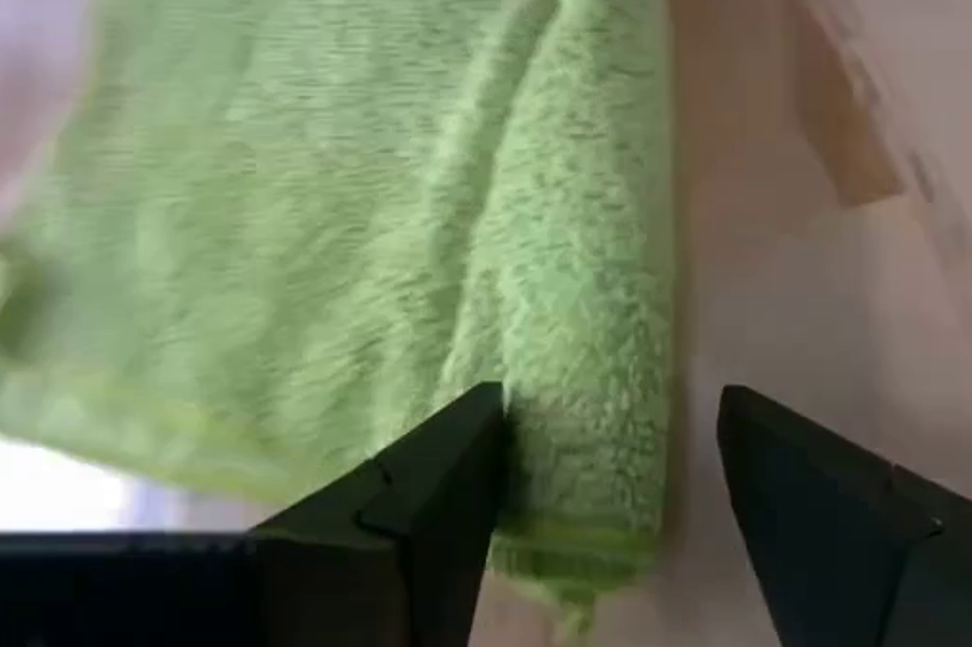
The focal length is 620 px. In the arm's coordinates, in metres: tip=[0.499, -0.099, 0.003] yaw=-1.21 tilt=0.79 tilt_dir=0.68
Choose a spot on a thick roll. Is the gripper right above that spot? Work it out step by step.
Thick roll: at (592, 322)
Going straight down, the gripper lands at: (624, 415)
Offset right in the image: about -0.002 m
Offset up in the image: about 0.011 m
Image right, in the arm's axes = (cos(yaw), sin(yaw)) = (cos(-1.21), sin(-1.21)) = (0.353, -0.936)
Image up, in the arm's axes = (-sin(yaw), cos(yaw)) = (0.936, 0.353)
Move = offset right * image right + offset up * image up = -0.002 * (0.353, -0.936) + 0.011 * (0.936, 0.353) = (0.010, 0.006) m
Target = tip + move = (0.499, -0.099) + (0.010, 0.006) = (0.509, -0.093) m
Distance to move = sqrt(0.010^2 + 0.006^2) = 0.012 m
Lined up (within 0.02 m)? 0.012 < 0.02, so yes
